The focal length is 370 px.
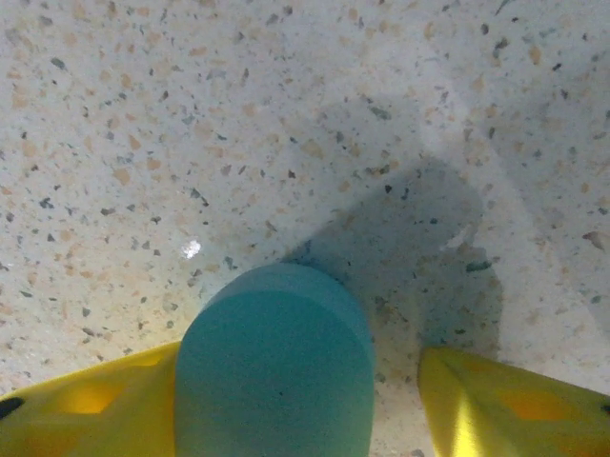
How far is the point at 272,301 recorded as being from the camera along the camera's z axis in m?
0.067

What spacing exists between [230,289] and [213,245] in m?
0.023

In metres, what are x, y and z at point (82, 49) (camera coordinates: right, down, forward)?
(-0.053, -0.042, 0.087)

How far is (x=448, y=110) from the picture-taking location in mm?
80

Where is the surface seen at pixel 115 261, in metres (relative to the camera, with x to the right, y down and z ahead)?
(-0.050, 0.009, 0.097)

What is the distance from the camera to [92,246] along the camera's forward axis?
0.317ft

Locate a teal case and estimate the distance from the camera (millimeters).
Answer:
[277, 362], 66 millimeters

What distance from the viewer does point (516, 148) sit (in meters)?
0.080

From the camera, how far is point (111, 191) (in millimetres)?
93

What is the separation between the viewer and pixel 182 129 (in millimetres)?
88

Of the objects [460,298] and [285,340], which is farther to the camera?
[460,298]

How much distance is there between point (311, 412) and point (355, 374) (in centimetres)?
1.0

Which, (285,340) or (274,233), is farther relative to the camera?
(274,233)

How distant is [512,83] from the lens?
78 millimetres

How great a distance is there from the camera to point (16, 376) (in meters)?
0.108

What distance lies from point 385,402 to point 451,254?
42mm
